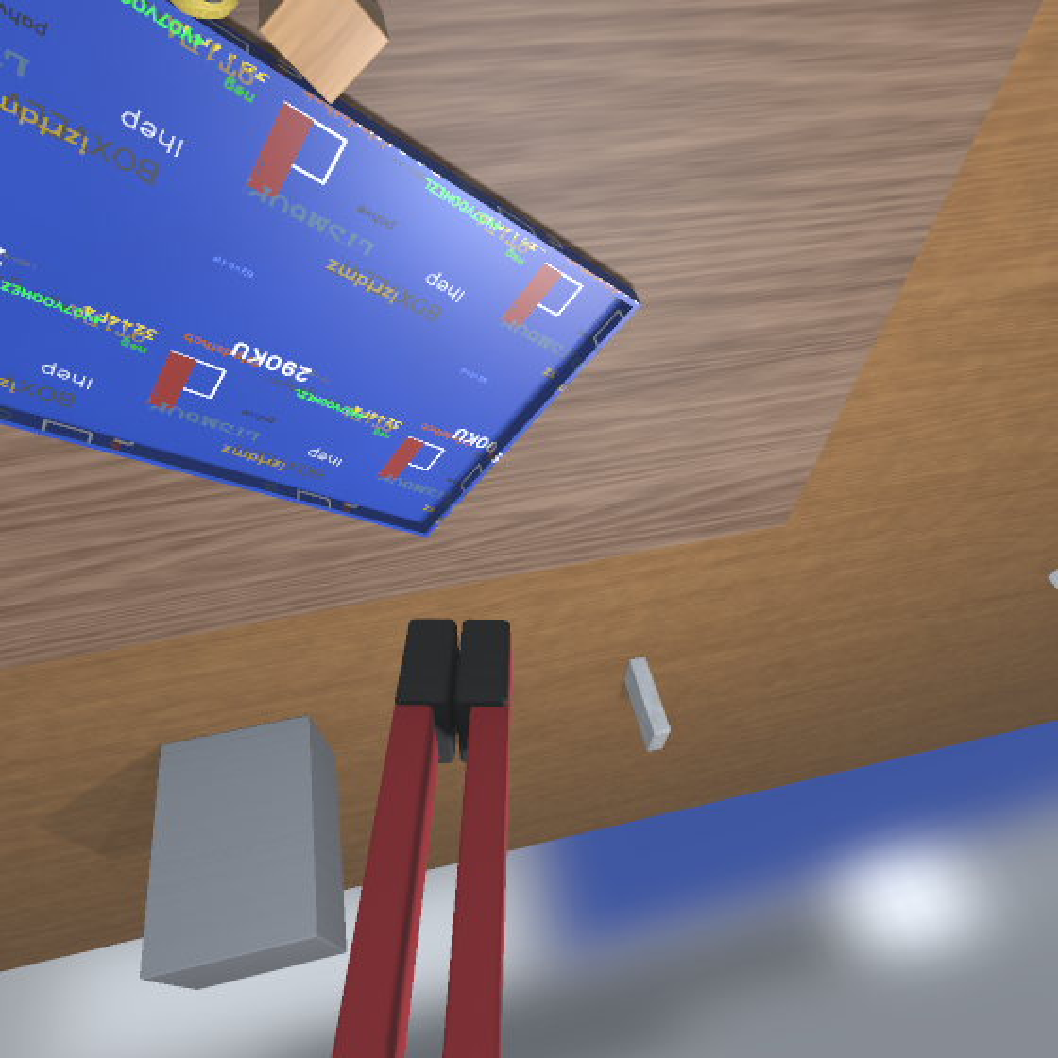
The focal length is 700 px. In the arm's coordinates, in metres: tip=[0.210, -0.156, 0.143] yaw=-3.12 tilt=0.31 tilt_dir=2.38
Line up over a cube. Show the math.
Cube: at (325, 38)
Going straight down, the gripper lands at: (362, 103)
Offset right in the image ~ -0.007 m
Offset up in the image ~ 0.027 m
Image right, in the arm's axes = (cos(yaw), sin(yaw)) = (cos(-3.12), sin(-3.12)) = (-1.000, -0.022)
Image up, in the arm's axes = (-sin(yaw), cos(yaw)) = (0.022, -1.000)
Move = offset right * image right + offset up * image up = -0.007 * (-1.000, -0.022) + 0.027 * (0.022, -1.000) = (0.008, -0.027) m
Goal = tip + move = (0.210, -0.156) + (0.008, -0.027) = (0.218, -0.183) m
Length of the move = sqrt(0.008**2 + (-0.027)**2) = 0.028 m
Already lined up (within 0.02 m)? 0.028 >= 0.02, so no
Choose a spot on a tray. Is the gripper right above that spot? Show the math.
Tray: at (263, 274)
Going straight down, the gripper lands at: (362, 103)
Offset right in the image ~ -0.047 m
Offset up in the image ~ -0.054 m
Image right, in the arm's axes = (cos(yaw), sin(yaw)) = (cos(-3.12), sin(-3.12)) = (-1.000, -0.022)
Image up, in the arm's axes = (-sin(yaw), cos(yaw)) = (0.022, -1.000)
Move = offset right * image right + offset up * image up = -0.047 * (-1.000, -0.022) + (-0.054) * (0.022, -1.000) = (0.046, 0.055) m
Goal = tip + move = (0.210, -0.156) + (0.046, 0.055) = (0.256, -0.101) m
Length of the move = sqrt(0.046**2 + 0.055**2) = 0.072 m
Lined up (within 0.02 m)? 0.072 >= 0.02, so no
